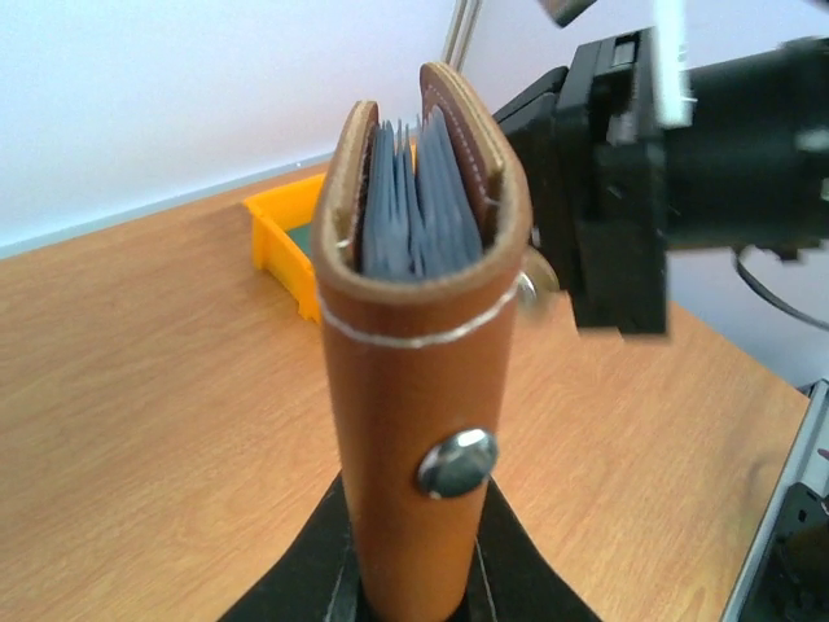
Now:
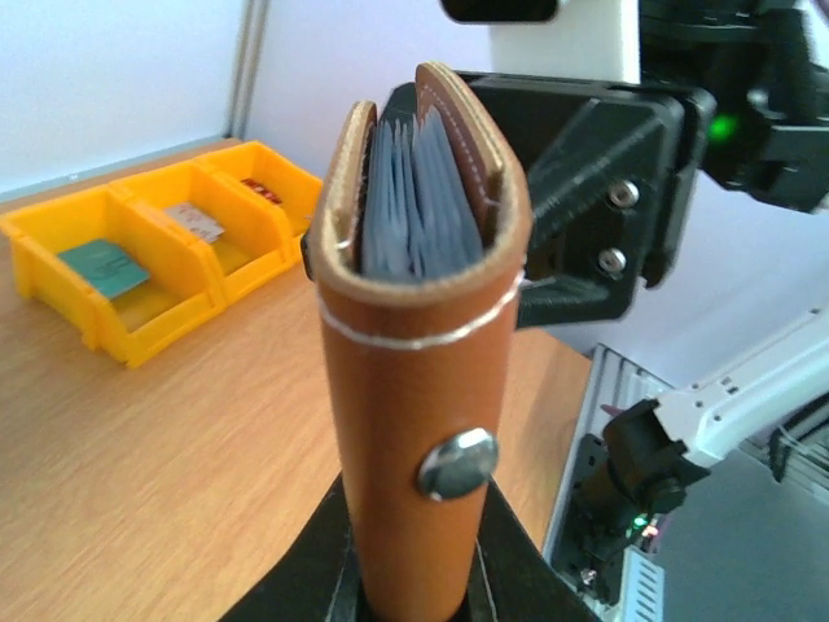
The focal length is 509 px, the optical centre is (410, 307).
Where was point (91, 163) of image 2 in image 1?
[312, 152]
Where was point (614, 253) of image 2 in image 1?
moved
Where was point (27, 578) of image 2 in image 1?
[249, 503]
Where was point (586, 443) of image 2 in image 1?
[795, 493]
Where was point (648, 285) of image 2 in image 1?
moved
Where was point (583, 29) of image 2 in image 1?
out of view
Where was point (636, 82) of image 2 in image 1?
out of view
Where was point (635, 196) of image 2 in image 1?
moved
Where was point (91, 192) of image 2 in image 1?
[316, 179]
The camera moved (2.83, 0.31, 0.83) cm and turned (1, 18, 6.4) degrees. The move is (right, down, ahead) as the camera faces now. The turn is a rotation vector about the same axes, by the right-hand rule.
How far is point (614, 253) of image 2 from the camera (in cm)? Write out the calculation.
Match in image 1: it moved, so can't triangulate
Depth ≈ 14.8 cm
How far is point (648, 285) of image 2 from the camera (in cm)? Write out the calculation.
Match in image 1: it moved, so can't triangulate
Depth ≈ 17.9 cm
